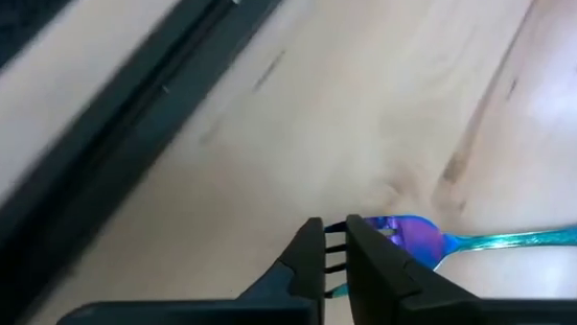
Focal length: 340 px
the surface at x=457, y=239 camera distance: 13.8 centimetres
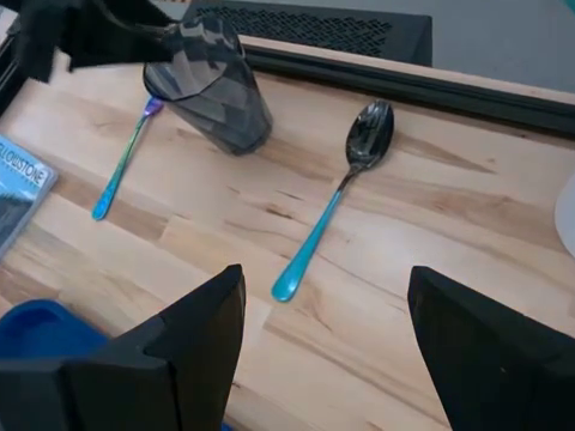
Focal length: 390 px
the surface at x=122, y=211 camera distance: 44.8 centimetres
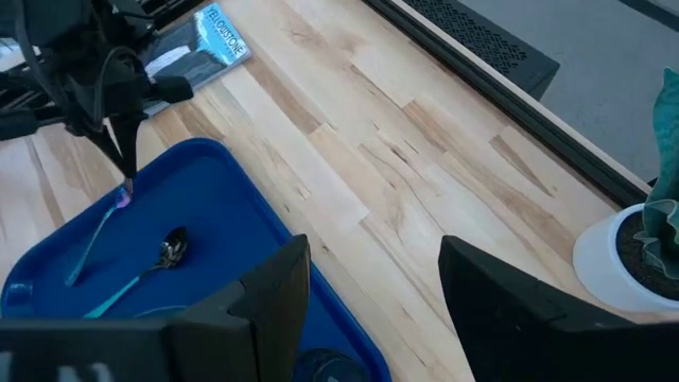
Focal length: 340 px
the surface at x=560, y=91 camera distance: 133.6 centimetres
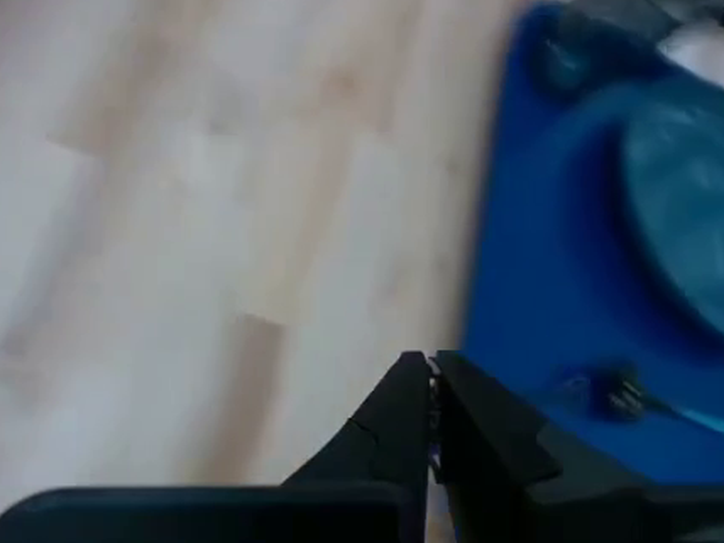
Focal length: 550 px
the surface at x=631, y=144 camera distance: 43.3 centimetres
